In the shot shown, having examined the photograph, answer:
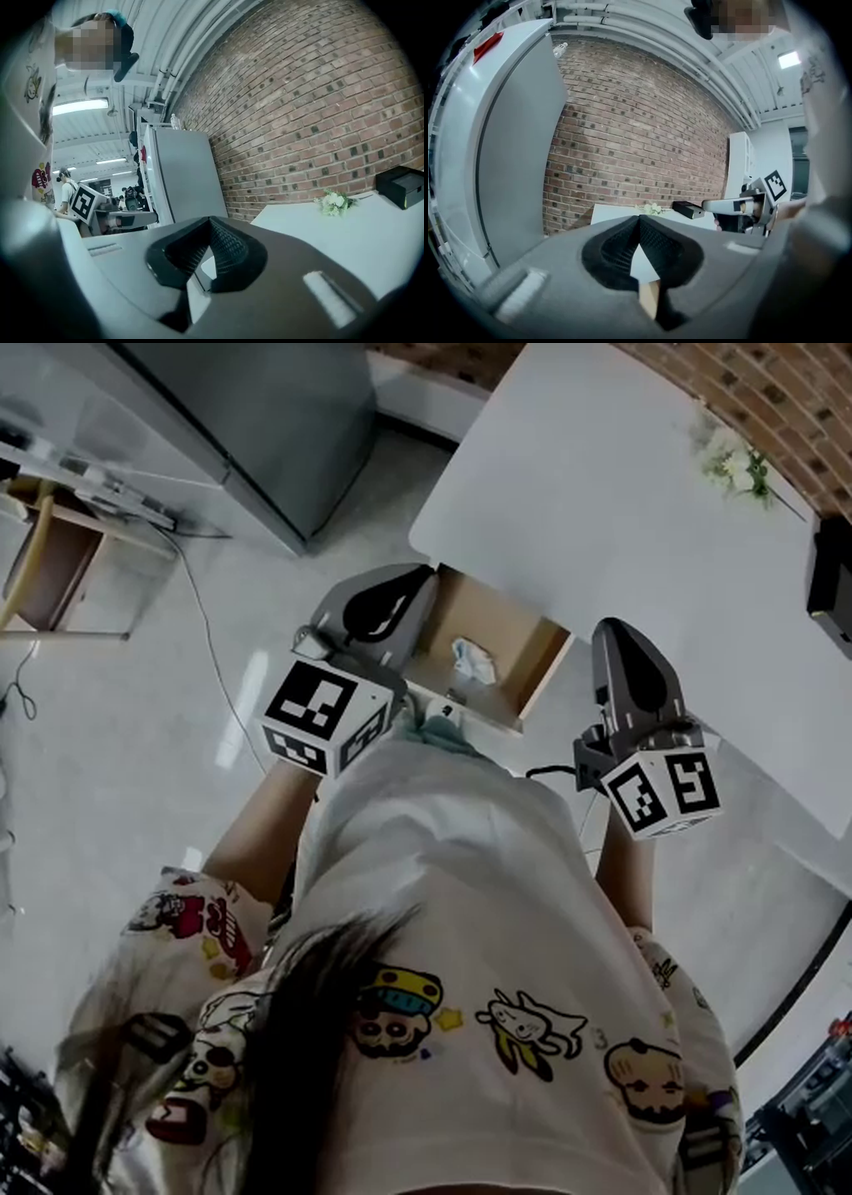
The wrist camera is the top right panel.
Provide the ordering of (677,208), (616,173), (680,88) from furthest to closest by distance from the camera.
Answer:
(680,88)
(677,208)
(616,173)

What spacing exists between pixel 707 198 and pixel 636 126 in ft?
4.162

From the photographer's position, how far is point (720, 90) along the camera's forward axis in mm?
1108

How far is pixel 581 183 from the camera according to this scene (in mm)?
674

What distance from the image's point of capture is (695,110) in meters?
1.068

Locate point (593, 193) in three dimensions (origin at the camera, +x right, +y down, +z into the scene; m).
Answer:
(-0.354, 0.185, 0.707)

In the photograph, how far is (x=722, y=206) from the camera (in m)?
0.156

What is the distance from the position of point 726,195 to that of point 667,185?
1.145 meters

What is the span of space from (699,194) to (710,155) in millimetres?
540

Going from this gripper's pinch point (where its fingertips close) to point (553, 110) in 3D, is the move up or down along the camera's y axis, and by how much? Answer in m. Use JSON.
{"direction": "up", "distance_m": 0.411}

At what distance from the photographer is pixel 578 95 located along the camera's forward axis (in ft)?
2.057

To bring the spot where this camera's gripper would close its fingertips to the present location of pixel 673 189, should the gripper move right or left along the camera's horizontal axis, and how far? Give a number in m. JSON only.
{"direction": "right", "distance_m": 0.332}

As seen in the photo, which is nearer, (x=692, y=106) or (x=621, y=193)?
(x=621, y=193)

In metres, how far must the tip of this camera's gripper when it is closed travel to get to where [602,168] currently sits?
0.684

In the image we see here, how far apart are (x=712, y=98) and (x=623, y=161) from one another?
1.801 meters

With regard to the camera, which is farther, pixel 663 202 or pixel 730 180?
pixel 730 180

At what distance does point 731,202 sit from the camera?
0.482 feet

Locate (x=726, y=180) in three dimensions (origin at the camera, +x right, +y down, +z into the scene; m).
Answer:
(1.440, 0.199, 1.381)

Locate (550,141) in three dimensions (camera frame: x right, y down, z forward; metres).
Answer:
(-0.593, -0.176, 0.519)

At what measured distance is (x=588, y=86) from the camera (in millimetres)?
649

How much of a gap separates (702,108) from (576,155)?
5.197 ft

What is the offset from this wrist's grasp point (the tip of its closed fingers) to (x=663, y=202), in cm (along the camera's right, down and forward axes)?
(21.0, 27.1, 81.3)

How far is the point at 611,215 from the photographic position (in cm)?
60.4

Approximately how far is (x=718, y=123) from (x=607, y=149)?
1.696 metres

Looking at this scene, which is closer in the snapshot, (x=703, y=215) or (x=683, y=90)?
(x=703, y=215)

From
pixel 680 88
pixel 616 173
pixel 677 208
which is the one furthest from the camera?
pixel 680 88

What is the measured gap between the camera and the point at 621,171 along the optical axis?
0.779 meters
